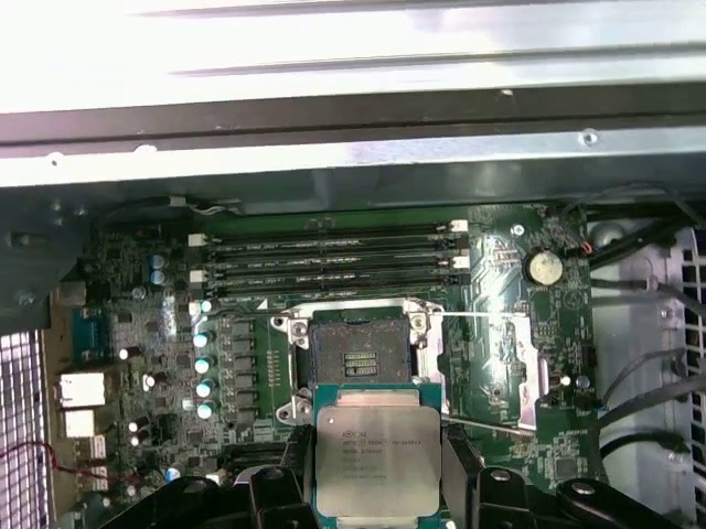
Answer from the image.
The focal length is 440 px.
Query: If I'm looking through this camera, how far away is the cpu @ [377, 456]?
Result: Roughly 0.15 m.
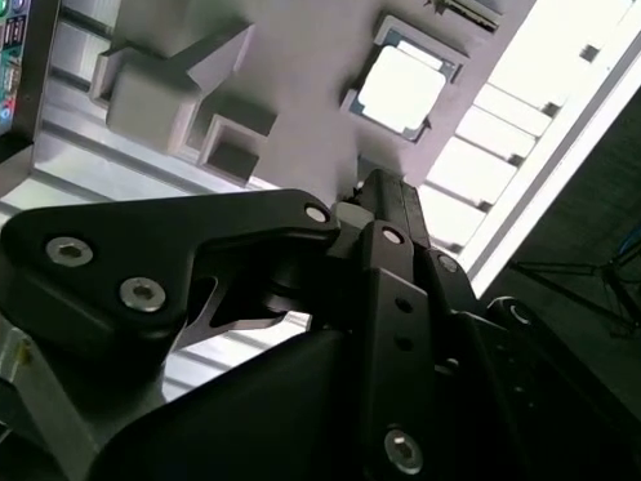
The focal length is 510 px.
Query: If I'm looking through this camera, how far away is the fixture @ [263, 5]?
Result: Roughly 0.30 m.
